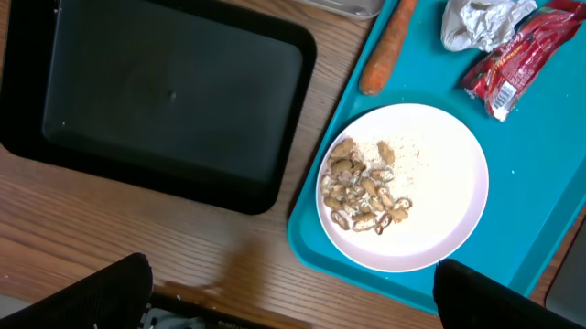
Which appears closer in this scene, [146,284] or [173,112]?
[146,284]

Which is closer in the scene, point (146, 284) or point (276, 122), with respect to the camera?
point (146, 284)

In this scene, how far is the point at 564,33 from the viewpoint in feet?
0.927

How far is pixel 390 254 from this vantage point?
34.6 centimetres

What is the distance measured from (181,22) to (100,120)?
132 millimetres

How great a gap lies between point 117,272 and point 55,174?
31.9cm

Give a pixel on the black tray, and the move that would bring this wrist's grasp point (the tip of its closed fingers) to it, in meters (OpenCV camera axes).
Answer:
(165, 100), offset (-0.132, -0.101, 0.212)

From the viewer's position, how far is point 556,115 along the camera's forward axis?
328 mm

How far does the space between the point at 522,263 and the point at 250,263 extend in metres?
0.331

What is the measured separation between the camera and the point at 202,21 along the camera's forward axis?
29.5cm

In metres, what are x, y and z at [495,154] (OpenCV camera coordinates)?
(0.228, -0.012, 0.333)

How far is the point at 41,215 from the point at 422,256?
1.416ft

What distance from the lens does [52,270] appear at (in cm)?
33.7

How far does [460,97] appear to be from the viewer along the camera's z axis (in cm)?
32.0

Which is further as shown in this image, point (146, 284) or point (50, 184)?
point (50, 184)

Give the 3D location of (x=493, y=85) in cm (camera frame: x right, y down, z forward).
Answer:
(19.7, -8.0, 29.1)

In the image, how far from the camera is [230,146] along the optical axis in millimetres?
319

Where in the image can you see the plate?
(439, 219)

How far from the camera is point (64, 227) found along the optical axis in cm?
32.8
